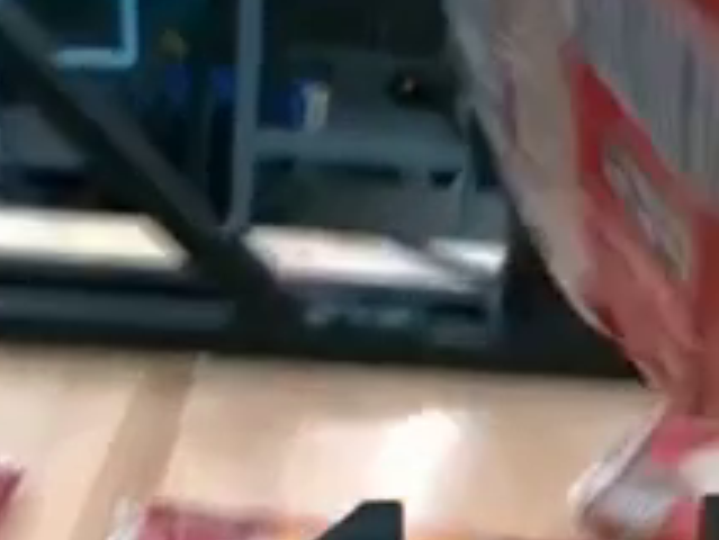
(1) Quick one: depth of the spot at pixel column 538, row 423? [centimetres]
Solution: Roughly 48.2 centimetres.
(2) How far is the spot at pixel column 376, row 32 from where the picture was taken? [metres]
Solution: About 3.018 metres from the camera.
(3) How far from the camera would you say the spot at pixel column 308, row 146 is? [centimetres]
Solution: Roughly 275.4 centimetres from the viewpoint.
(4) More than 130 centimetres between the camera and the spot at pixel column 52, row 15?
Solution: yep
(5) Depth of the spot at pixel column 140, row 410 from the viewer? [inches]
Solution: About 18.5 inches.
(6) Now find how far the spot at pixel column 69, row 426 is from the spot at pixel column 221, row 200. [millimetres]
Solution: Approximately 2161 millimetres.
